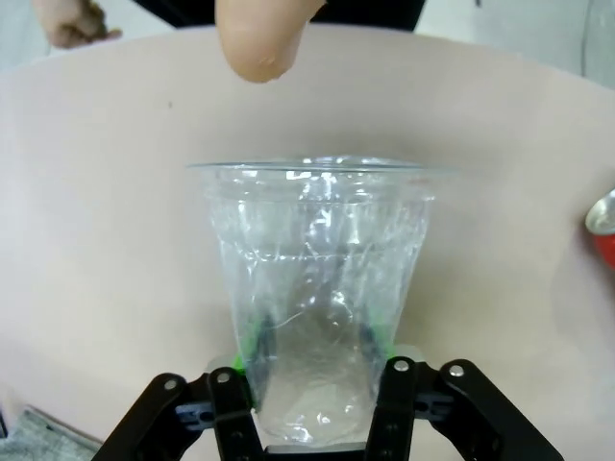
The camera sees the spot at pixel [210, 336] at a depth of 18 centimeters.
The spot at pixel [171, 165] sits 17 centimeters from the camera.
The spot at pixel [484, 211] appears at a camera distance of 15 centimeters.
The z-distance from the camera to the spot at pixel [196, 352] is 18 centimeters.
The actual distance between the spot at pixel [171, 165] and the spot at pixel [196, 352] is close to 10 centimeters.
From the spot at pixel [484, 211] to the spot at pixel [377, 207] it is 5 centimeters.
